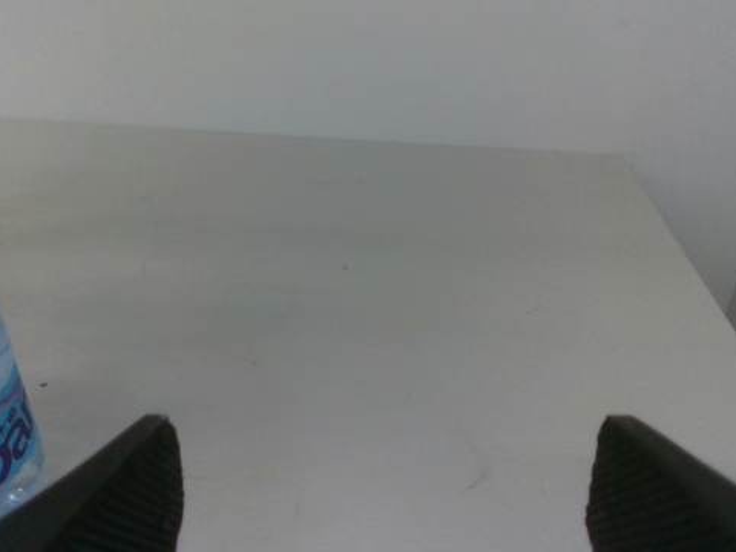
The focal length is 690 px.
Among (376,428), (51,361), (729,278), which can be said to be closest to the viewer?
(376,428)

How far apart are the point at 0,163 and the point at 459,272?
36.6cm

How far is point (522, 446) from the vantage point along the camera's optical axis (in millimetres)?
317

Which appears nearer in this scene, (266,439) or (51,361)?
(266,439)

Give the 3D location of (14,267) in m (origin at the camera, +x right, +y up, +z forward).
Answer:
(-0.214, 0.005, 0.418)

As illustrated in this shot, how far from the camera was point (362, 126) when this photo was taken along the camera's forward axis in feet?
2.053

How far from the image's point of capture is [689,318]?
0.416 meters

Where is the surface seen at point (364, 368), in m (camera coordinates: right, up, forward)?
(-0.002, -0.048, 0.359)

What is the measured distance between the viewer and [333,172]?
1.844ft

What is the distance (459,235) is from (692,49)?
10.80 inches

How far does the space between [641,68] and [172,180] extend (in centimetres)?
39.7

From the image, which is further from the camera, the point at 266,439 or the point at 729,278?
the point at 729,278

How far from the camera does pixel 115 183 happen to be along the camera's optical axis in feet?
1.712

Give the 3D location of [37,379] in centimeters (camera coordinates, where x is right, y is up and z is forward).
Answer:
(-16.1, -5.0, 33.7)

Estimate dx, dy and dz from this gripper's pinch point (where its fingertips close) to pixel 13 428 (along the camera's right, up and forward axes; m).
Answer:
(-0.131, -0.023, 0.129)

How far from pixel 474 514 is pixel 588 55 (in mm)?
436

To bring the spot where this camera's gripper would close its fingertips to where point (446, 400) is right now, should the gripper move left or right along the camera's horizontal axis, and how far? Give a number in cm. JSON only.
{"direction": "right", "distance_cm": 3.4}

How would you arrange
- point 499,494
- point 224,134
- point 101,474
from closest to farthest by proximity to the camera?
point 101,474, point 499,494, point 224,134

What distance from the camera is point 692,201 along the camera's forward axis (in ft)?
2.137

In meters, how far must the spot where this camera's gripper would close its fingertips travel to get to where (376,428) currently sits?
0.207

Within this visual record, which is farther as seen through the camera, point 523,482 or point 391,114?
point 391,114

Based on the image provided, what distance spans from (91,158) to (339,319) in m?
0.288

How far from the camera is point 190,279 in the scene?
418 millimetres

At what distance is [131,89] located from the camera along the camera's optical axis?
2.028ft

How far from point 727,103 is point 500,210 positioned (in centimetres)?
24.4

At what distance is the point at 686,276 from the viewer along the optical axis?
45.6 centimetres

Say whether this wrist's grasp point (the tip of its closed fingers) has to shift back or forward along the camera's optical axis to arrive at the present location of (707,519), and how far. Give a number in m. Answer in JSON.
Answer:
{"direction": "back", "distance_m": 0.034}
